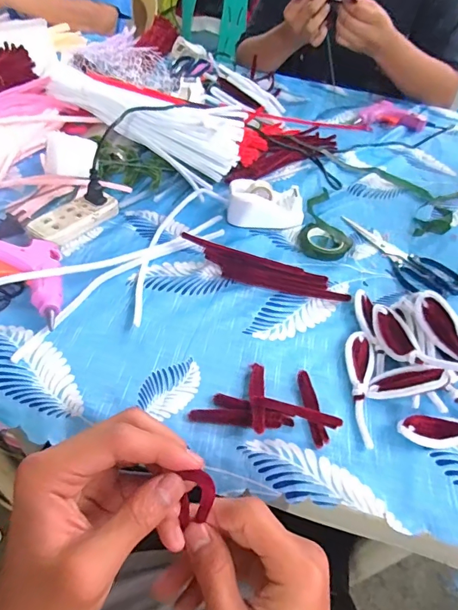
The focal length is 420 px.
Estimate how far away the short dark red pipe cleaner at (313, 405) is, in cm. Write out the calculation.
Endpoints: (300, 371), (322, 446)
Real size: about 7.1 cm
Apparent size = sqrt((322 - 300)^2 + (446 - 371)^2) = 78 px
Depth = focal length * real size / apparent size = 420 * 7.1 / 78 = 38.2 cm
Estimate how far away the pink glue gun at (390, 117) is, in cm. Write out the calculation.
Endpoints: (357, 114), (426, 121)
Real size: about 13.5 cm
Apparent size = sqrt((426 - 357)^2 + (121 - 114)^2) = 69 px
Depth = focal length * real size / apparent size = 420 * 13.5 / 69 = 82.2 cm
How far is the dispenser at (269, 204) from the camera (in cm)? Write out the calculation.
Endpoints: (228, 203), (302, 206)
Real size: about 10.0 cm
Apparent size = sqrt((302 - 228)^2 + (206 - 203)^2) = 74 px
Depth = focal length * real size / apparent size = 420 * 10.0 / 74 = 56.8 cm
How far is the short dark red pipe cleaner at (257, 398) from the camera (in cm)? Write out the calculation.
Endpoints: (255, 363), (258, 433)
Real size: about 6.2 cm
Apparent size = sqrt((258 - 255)^2 + (433 - 363)^2) = 70 px
Depth = focal length * real size / apparent size = 420 * 6.2 / 70 = 37.2 cm
